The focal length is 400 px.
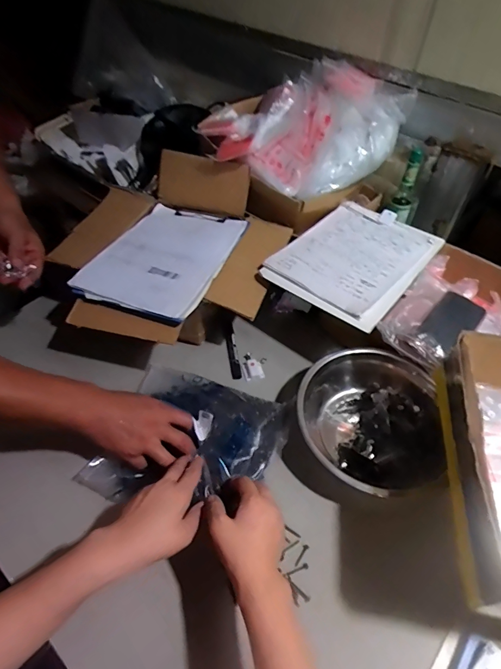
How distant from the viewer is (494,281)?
78.1 cm

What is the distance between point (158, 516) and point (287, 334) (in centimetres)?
47.8

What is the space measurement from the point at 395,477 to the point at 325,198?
20.96 inches

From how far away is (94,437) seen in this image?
0.559 m

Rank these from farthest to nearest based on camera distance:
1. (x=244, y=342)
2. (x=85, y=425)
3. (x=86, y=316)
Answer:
(x=244, y=342) → (x=86, y=316) → (x=85, y=425)

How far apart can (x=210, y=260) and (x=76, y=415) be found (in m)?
0.348

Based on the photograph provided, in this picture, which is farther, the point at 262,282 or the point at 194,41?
the point at 194,41

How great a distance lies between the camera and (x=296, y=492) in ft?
1.951

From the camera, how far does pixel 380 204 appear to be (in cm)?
92.3

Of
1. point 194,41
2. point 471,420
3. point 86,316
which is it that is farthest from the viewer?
point 194,41

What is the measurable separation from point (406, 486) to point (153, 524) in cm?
36.0

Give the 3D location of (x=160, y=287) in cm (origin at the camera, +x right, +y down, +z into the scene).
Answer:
(-15.4, -7.9, 68.5)

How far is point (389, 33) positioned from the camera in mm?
737

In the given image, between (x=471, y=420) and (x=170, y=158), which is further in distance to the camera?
(x=170, y=158)

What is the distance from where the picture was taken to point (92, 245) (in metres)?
0.807

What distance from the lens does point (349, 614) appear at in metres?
0.518

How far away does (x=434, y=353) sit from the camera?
604mm

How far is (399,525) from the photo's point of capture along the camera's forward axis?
0.563 meters

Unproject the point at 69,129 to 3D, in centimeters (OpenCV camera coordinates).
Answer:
(-60.2, -68.4, 133.5)

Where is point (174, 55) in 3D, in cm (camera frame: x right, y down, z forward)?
(-20.4, -75.1, 108.0)

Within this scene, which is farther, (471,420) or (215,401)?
(215,401)

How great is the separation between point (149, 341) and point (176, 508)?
0.999ft

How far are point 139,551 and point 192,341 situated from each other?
15.72 inches
